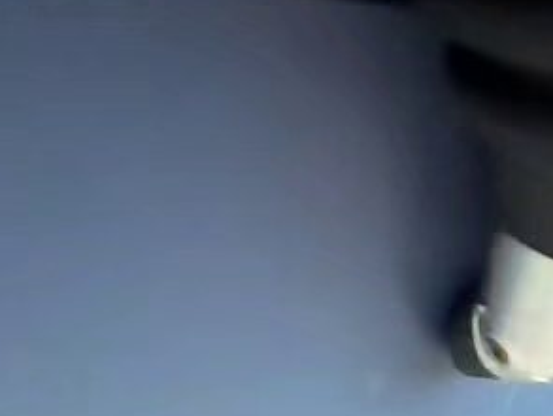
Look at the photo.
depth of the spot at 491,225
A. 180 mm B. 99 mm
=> B
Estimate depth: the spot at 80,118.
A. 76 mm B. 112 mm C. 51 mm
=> A
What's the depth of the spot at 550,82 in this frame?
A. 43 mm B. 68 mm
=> B
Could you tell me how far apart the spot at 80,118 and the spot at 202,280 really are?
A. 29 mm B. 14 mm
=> A
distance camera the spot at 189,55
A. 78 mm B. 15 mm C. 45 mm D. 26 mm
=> A
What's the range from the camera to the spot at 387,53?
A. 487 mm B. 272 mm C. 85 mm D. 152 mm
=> C
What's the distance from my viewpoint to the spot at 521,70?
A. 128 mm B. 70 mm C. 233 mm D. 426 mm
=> B
